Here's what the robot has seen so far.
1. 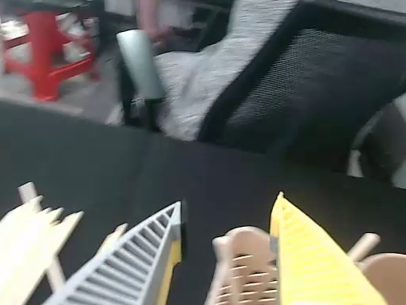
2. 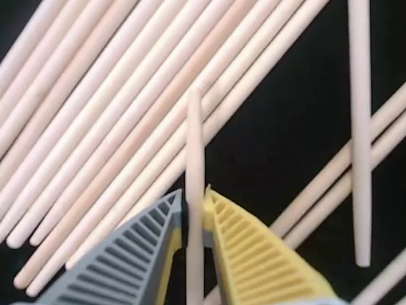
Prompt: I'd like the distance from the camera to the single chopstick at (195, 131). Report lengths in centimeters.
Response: ~12 cm

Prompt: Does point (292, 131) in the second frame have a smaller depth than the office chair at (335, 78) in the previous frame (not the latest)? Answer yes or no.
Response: yes

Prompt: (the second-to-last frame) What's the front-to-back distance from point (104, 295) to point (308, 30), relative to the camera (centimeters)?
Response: ~37 cm

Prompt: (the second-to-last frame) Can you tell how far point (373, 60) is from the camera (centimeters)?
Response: ~48 cm

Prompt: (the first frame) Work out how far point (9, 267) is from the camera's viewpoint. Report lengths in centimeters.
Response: ~35 cm

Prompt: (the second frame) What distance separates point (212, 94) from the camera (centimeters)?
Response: ~12 cm

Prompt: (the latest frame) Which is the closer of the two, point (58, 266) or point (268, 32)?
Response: point (268, 32)

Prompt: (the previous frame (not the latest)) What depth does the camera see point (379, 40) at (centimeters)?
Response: ~43 cm

